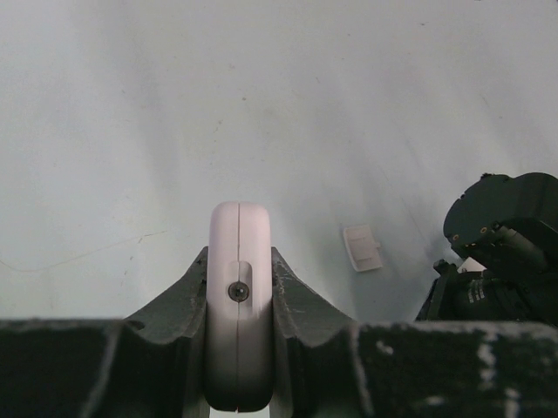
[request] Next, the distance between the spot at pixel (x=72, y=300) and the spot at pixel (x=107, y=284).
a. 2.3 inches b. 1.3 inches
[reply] b.
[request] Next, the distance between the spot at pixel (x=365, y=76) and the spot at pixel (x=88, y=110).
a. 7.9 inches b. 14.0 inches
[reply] b.
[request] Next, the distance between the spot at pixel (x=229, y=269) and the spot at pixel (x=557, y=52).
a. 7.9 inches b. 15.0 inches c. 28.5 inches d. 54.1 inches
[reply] c.
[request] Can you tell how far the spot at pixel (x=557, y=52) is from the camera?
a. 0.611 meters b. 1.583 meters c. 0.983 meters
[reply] a.
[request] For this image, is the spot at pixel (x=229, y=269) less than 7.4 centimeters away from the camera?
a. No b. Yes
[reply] a.
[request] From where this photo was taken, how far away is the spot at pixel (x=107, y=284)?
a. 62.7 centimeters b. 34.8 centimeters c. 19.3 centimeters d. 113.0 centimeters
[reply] b.
